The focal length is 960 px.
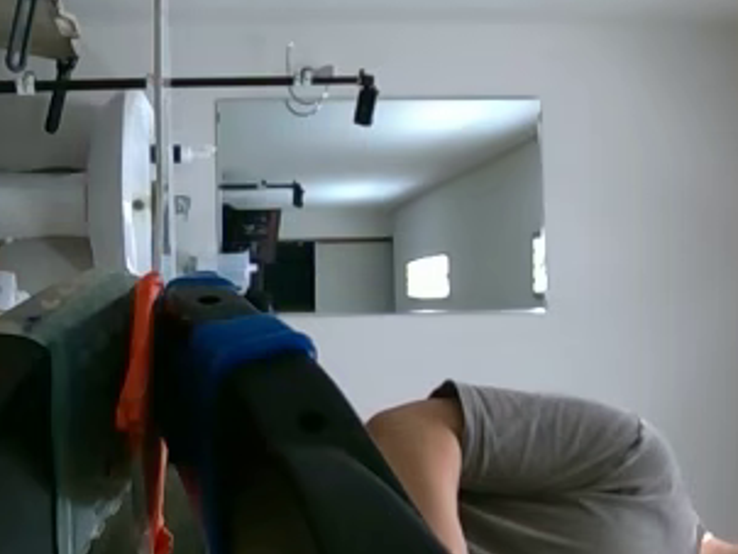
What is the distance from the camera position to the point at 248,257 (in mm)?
2572

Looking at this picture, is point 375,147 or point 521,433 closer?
point 521,433

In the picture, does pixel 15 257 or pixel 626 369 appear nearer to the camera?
pixel 15 257

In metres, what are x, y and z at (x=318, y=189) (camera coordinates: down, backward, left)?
(-0.245, -2.678, 0.145)

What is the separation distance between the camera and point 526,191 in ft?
8.66

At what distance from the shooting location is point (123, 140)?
82.64 inches

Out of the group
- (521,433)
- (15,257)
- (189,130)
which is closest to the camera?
(521,433)

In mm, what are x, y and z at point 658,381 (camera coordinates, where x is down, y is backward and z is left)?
(271, -2577, -736)

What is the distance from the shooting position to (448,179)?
8.937 ft

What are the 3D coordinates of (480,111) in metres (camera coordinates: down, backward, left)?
(-0.435, -2.559, -0.283)

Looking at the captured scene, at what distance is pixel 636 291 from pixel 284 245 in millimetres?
933

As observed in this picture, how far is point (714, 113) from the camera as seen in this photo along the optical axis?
260.8 centimetres

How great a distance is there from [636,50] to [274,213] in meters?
1.04

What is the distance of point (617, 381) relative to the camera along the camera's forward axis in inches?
101.19

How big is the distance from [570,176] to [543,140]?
0.387ft

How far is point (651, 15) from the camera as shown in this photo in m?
2.54

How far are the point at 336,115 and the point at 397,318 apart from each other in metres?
0.57

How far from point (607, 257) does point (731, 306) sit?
342mm

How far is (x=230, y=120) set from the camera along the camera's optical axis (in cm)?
256.1

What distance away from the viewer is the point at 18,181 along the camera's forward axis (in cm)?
221.0

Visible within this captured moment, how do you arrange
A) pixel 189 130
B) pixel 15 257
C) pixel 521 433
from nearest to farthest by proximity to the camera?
pixel 521 433, pixel 15 257, pixel 189 130

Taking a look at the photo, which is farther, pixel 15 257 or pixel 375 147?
pixel 375 147

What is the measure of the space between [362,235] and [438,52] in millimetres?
530
